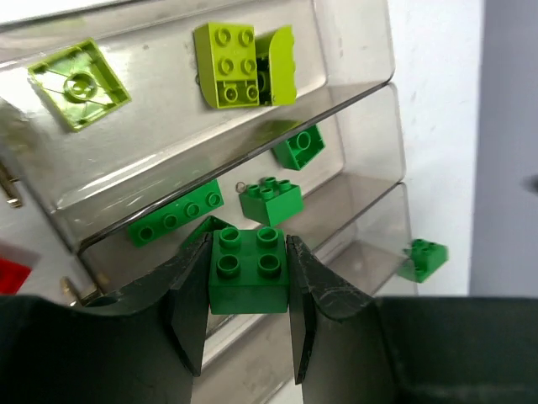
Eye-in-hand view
Would the gripper still be short of the yellow-green lego at <224, 45> after advancing 16 cm in the direction it points? Answer: no
Give the straight-line distance between the small green studded plastic brick at <249, 275> and the tool tip. Answer: about 2.4 cm
hand lined up w/ the yellow-green lego at <224, 45> to within 2 cm? Answer: no
